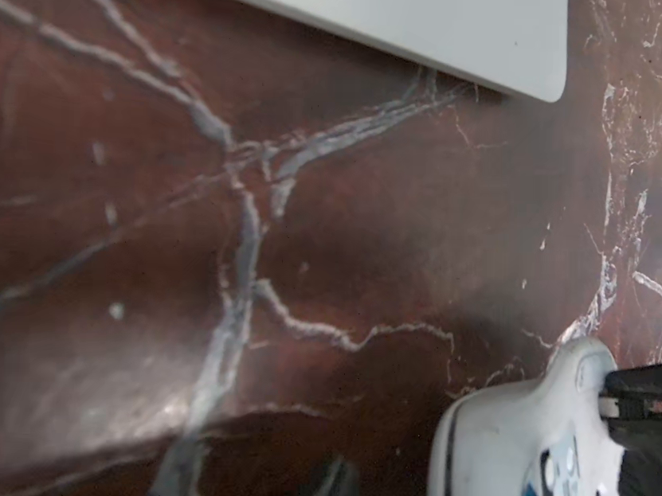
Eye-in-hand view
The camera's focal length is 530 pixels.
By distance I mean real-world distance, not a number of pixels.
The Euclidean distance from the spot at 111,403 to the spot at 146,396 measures 5 mm.
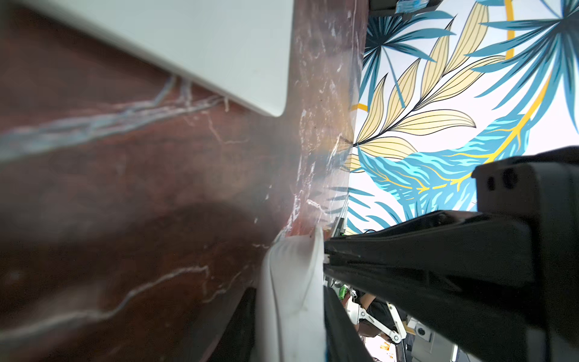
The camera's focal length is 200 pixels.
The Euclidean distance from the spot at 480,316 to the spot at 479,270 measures 15 mm.
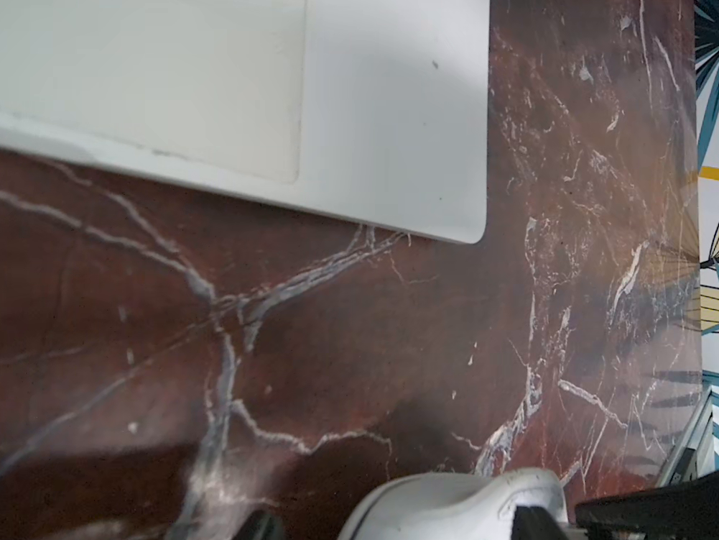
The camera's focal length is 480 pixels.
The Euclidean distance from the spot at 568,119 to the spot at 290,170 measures 209 mm.
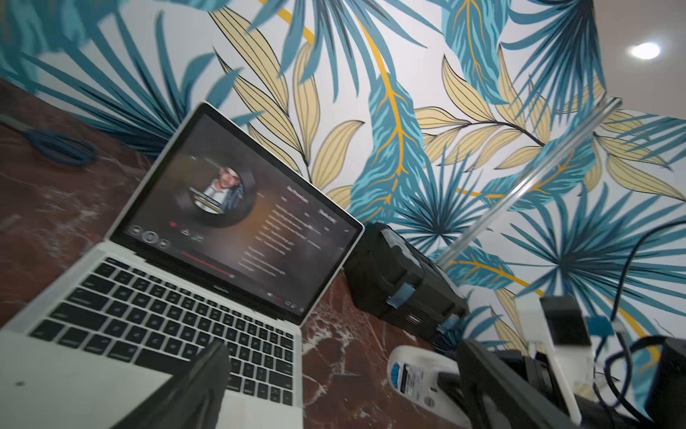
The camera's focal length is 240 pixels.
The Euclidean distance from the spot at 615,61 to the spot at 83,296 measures 1291 mm.
